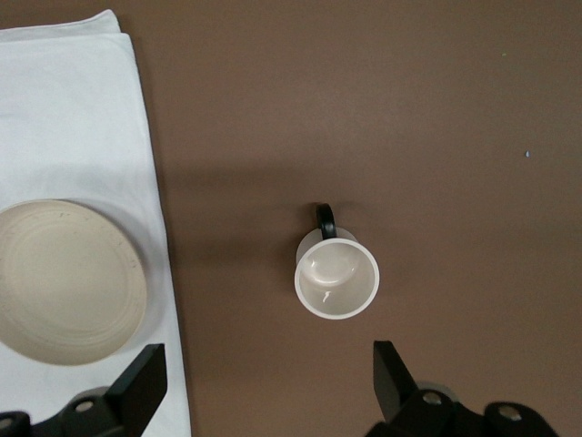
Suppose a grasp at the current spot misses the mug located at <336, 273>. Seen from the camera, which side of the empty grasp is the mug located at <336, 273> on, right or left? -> right
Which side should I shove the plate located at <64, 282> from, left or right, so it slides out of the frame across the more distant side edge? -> left
